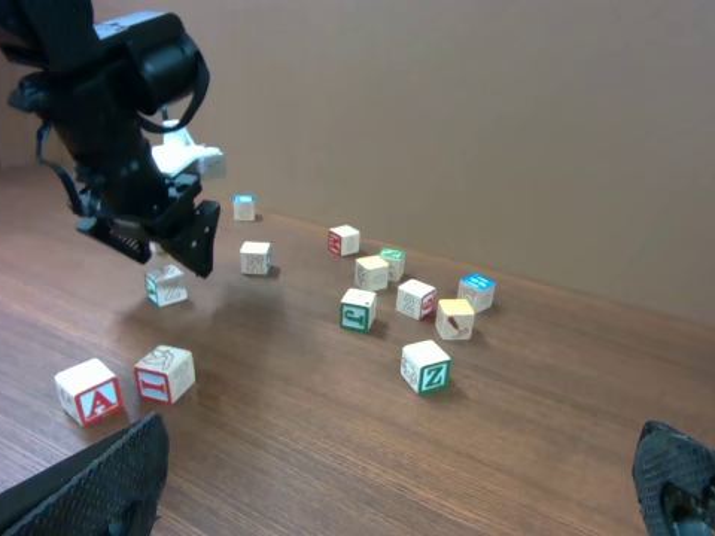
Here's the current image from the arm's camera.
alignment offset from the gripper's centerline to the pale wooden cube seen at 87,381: left by 0.22 meters / down by 0.14 meters
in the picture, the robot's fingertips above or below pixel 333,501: above
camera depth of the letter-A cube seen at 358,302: 0.47 meters
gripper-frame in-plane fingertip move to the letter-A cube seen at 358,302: left by 0.05 meters / down by 0.16 meters
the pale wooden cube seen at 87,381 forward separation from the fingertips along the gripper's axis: 0.19 meters
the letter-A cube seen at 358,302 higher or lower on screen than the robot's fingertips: higher
